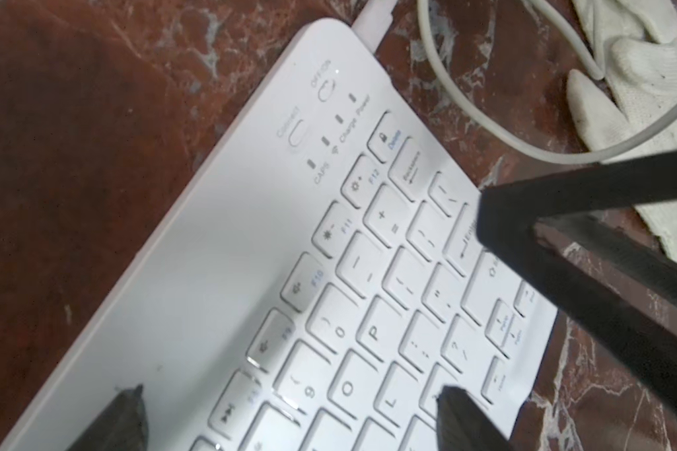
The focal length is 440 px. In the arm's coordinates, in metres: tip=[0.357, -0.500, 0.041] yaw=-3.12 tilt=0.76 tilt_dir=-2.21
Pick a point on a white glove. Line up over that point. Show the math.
White glove: at (650, 67)
Where the gripper would land: (242, 375)
Offset right in the picture ≈ 0.214 m
Offset up in the picture ≈ 0.106 m
Picture right, in the arm's axes = (cos(yaw), sin(yaw)) = (cos(-3.12), sin(-3.12)) = (-1.000, -0.022)
Picture up, in the arm's axes = (-sin(yaw), cos(yaw)) = (0.022, -1.000)
Move = offset right × picture right + offset up × picture up = 0.214 × (-1.000, -0.022) + 0.106 × (0.022, -1.000) = (-0.212, -0.111) m
Goal = tip + move = (0.357, -0.500) + (-0.212, -0.111) = (0.145, -0.611) m
Distance to move = √((-0.212)² + (-0.111)²) = 0.239 m
Already lined up (within 0.02 m)? 0.239 ≥ 0.02, so no
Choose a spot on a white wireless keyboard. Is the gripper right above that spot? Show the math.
White wireless keyboard: at (312, 295)
Where the gripper would land: (242, 375)
Offset right in the picture ≈ 0.020 m
Offset up in the picture ≈ 0.018 m
Picture right, in the arm's axes = (cos(yaw), sin(yaw)) = (cos(-3.12), sin(-3.12)) = (-1.000, -0.022)
Picture up, in the arm's axes = (-sin(yaw), cos(yaw)) = (0.022, -1.000)
Move = offset right × picture right + offset up × picture up = 0.020 × (-1.000, -0.022) + 0.018 × (0.022, -1.000) = (-0.020, -0.018) m
Goal = tip + move = (0.357, -0.500) + (-0.020, -0.018) = (0.337, -0.518) m
Distance to move = √((-0.020)² + (-0.018)²) = 0.027 m
Lined up (within 0.02 m)? 0.027 ≥ 0.02, so no
